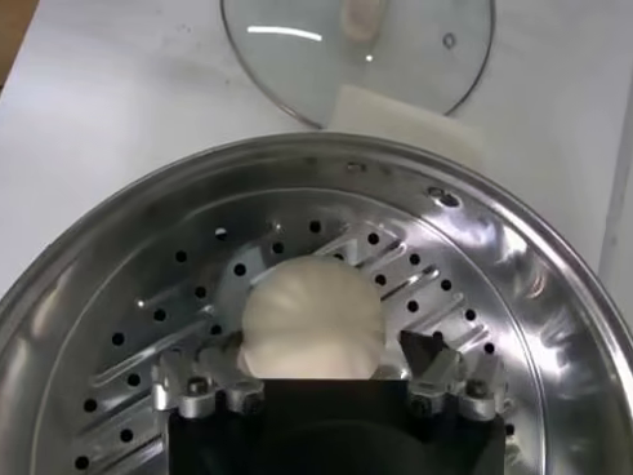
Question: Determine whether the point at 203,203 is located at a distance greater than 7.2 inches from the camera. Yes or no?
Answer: yes

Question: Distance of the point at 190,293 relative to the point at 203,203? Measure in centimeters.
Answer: 5.1 centimeters

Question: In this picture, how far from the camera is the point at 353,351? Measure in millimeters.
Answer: 232 millimeters

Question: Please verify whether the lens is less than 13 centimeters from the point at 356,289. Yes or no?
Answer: no

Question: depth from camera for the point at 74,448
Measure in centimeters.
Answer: 20.6 centimeters

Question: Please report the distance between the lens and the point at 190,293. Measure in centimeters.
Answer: 23.6 centimeters

